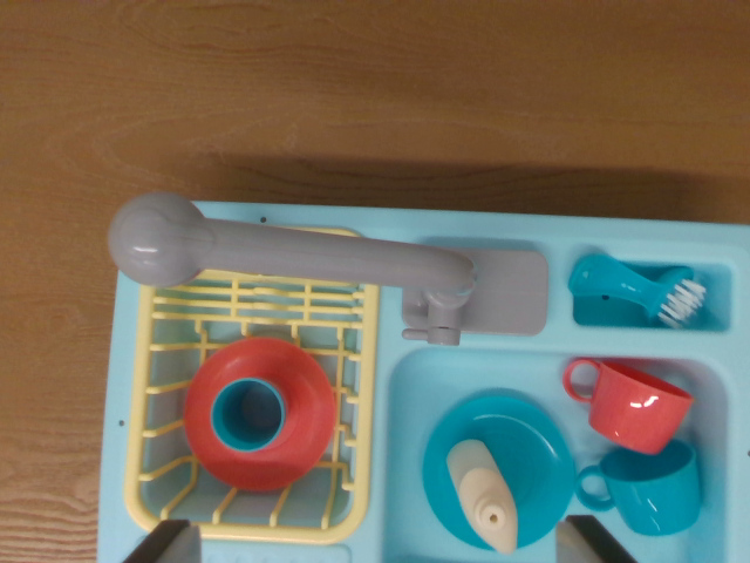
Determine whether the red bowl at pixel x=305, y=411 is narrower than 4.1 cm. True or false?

False.

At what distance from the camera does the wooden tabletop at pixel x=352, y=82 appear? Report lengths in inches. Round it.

About 21 in.

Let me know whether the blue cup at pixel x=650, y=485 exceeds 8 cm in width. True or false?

False.

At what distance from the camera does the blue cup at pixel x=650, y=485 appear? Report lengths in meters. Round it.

About 0.42 m.

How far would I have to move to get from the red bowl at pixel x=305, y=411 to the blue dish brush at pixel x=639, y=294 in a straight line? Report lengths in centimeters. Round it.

About 22 cm.

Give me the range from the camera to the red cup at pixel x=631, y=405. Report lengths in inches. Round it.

About 17 in.

